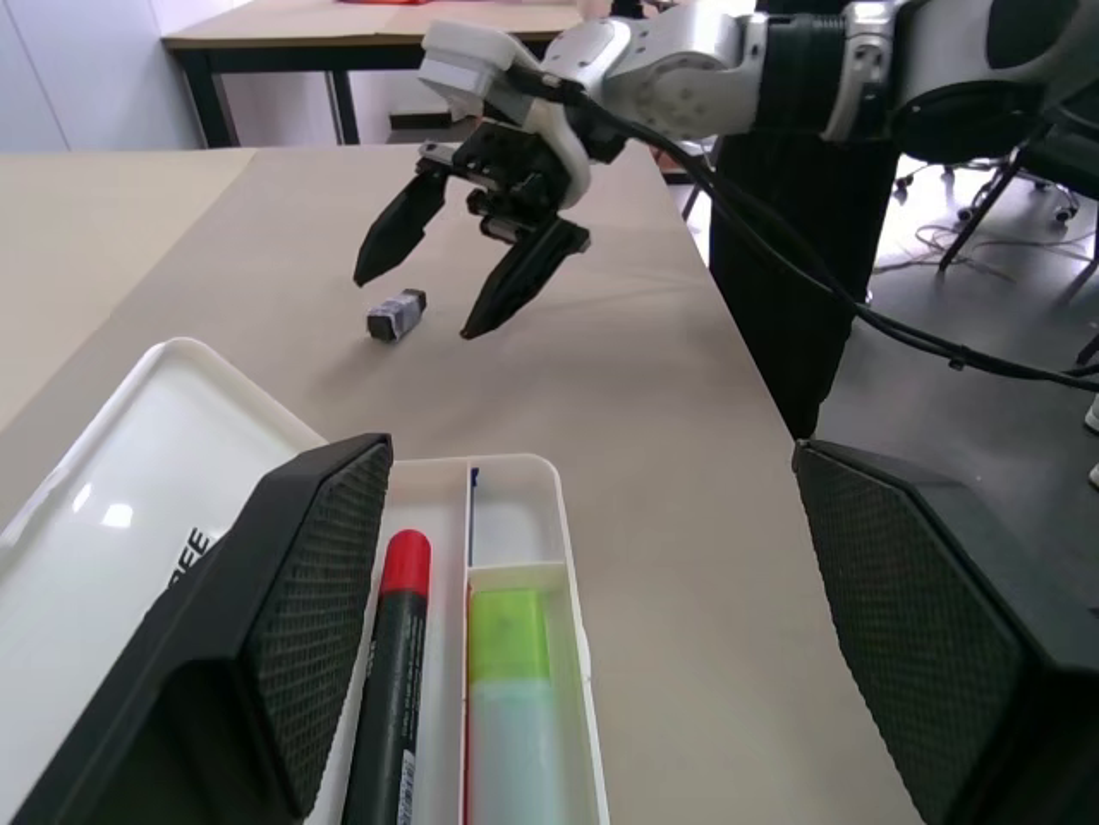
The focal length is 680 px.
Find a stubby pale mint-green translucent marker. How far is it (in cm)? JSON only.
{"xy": [517, 786], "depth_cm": 19.1}
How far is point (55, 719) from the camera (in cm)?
15.0
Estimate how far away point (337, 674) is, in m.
0.078
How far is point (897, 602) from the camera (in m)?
0.074
